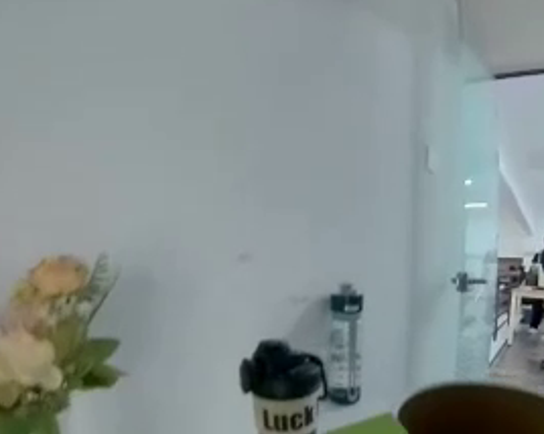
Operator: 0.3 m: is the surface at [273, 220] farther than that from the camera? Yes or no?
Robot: yes
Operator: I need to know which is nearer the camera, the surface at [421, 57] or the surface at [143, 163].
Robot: surface at [143, 163]
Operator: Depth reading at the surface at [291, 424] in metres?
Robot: 0.294
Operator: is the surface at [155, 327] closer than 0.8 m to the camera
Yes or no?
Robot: yes
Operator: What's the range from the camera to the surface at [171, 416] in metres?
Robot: 0.392
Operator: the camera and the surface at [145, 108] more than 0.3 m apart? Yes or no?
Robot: yes
